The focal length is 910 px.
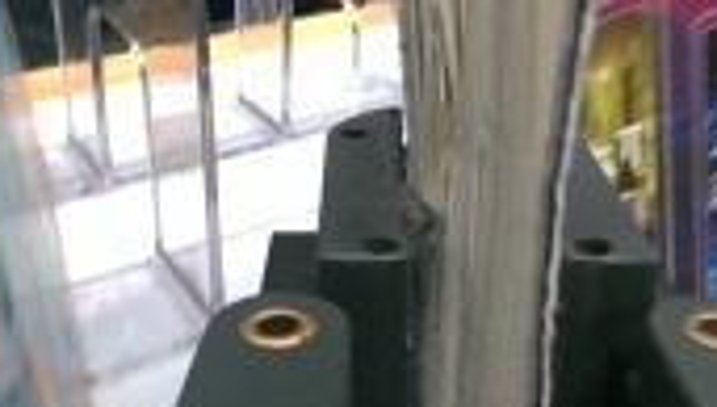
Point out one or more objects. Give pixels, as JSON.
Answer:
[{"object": "page block", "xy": [488, 52]}]

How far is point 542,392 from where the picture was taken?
0.264 ft

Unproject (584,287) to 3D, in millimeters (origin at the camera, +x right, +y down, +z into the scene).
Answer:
(19, 7, 79)

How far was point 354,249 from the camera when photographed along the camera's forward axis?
8.5cm

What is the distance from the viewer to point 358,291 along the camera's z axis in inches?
3.25

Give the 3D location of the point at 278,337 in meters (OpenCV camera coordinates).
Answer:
(-0.007, 0.011, 0.075)

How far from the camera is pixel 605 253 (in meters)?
0.082

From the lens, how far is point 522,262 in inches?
3.07

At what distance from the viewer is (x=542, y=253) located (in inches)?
3.05

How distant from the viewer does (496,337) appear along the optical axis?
0.081 metres

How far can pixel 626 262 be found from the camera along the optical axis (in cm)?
7.9
